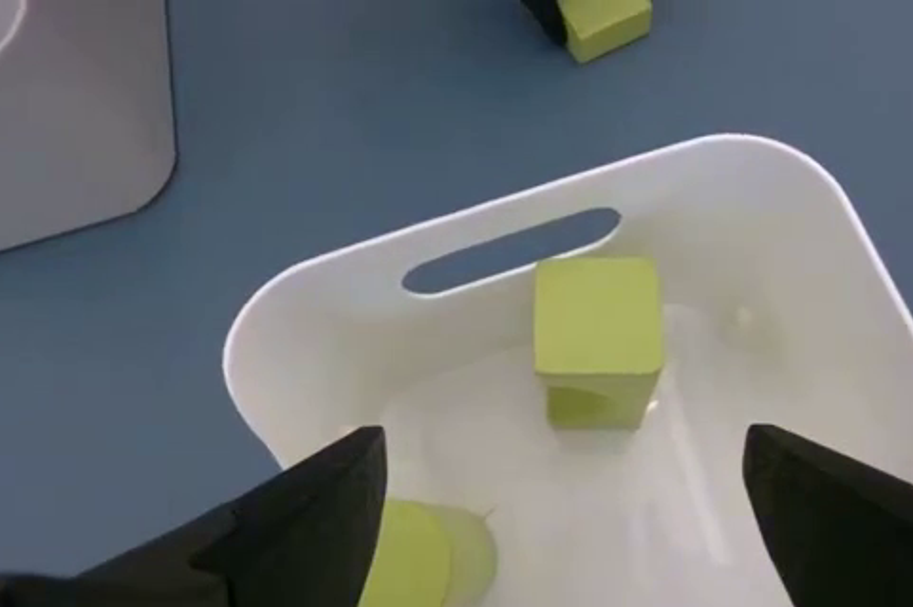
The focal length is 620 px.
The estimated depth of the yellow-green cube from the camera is 14cm.
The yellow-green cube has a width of 3cm.
